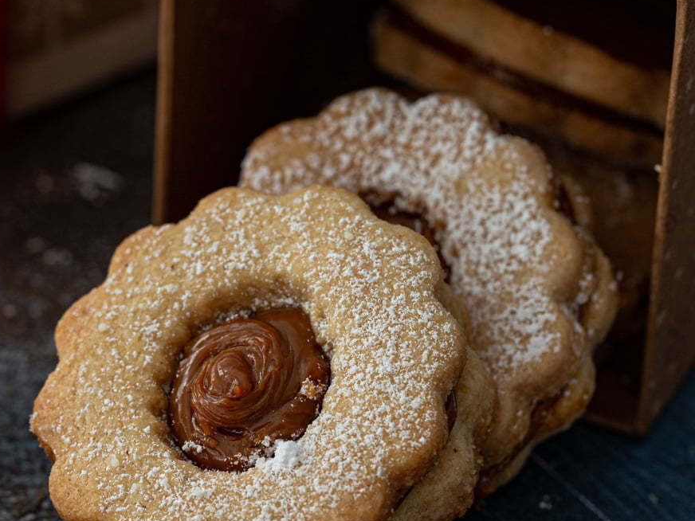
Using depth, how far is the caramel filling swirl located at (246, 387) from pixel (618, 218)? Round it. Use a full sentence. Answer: Measured point to point, the caramel filling swirl located at (246, 387) and pixel (618, 218) are 8 cm apart.
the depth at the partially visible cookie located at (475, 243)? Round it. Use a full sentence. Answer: Relative to the camera, the partially visible cookie located at (475, 243) sits at a depth of 26 cm.
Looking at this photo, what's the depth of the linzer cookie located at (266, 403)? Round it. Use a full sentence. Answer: Seen from the camera, the linzer cookie located at (266, 403) lies at a depth of 24 cm.
